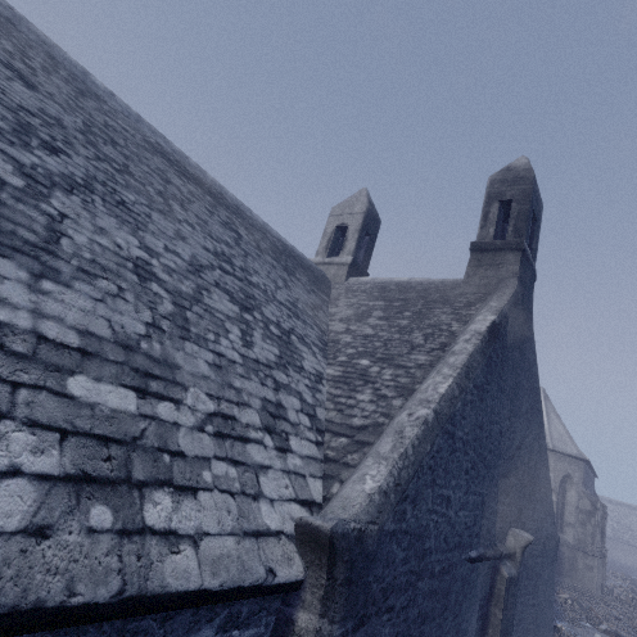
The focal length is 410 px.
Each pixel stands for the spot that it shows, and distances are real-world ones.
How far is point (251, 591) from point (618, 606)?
30.9 meters

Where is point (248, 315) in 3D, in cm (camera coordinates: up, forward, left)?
(7, 628, 104)

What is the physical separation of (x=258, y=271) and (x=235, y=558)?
5671 mm

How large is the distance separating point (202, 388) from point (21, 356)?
1637mm

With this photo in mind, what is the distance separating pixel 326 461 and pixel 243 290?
303cm

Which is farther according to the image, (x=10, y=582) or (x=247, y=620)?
(x=247, y=620)

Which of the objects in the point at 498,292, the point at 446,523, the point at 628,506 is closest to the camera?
the point at 446,523

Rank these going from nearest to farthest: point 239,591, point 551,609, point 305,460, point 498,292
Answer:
1. point 239,591
2. point 305,460
3. point 498,292
4. point 551,609

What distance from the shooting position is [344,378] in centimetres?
711

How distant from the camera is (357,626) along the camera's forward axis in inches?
154

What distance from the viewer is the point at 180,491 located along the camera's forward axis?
3148mm

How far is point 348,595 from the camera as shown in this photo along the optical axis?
3706 millimetres

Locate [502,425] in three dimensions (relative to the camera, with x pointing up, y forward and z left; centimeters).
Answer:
(-225, 876, -393)

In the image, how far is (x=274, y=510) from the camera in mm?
3848

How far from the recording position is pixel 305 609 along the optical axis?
356cm

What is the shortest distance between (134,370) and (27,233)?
1.50 meters

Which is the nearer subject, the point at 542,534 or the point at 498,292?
the point at 498,292

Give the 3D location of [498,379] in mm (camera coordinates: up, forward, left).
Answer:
(-1189, 8142, -3607)

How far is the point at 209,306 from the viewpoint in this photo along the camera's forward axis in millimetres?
5447

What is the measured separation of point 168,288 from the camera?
490 centimetres

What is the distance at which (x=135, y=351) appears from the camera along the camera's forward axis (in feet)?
12.2

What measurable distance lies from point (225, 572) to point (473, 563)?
6.10 metres

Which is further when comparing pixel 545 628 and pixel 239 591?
pixel 545 628
